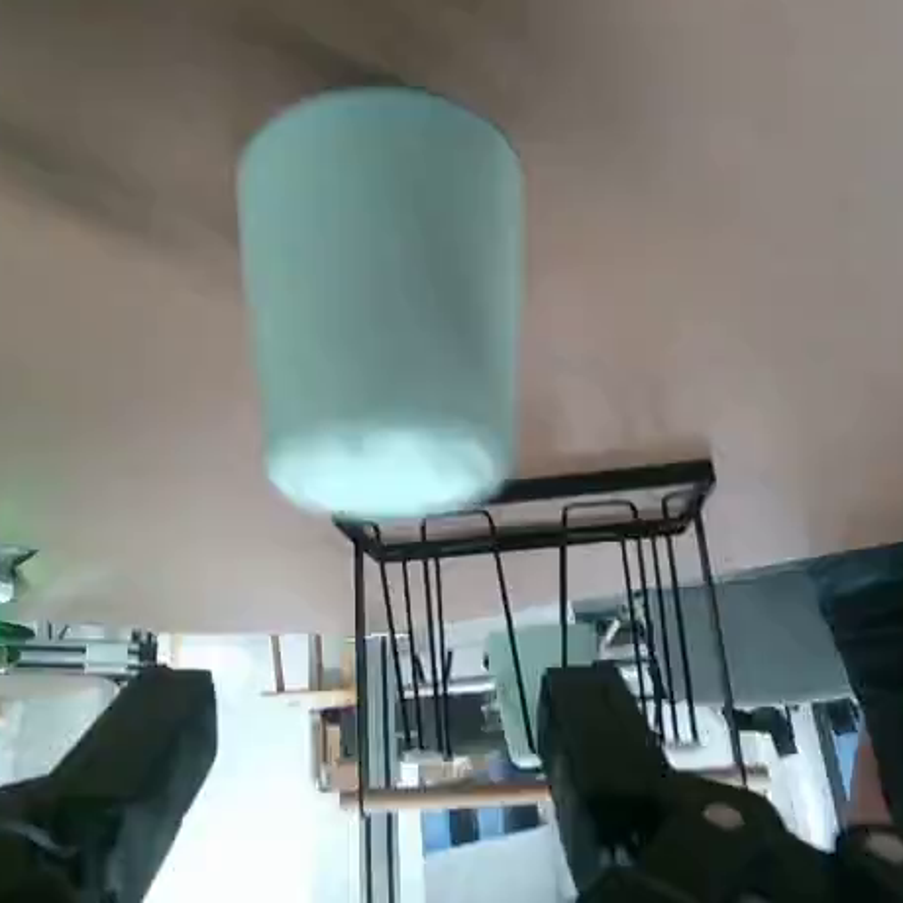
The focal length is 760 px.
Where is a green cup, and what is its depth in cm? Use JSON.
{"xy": [377, 295], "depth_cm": 15.9}
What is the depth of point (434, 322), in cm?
16.0
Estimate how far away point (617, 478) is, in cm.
43.5
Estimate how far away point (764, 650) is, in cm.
138.0
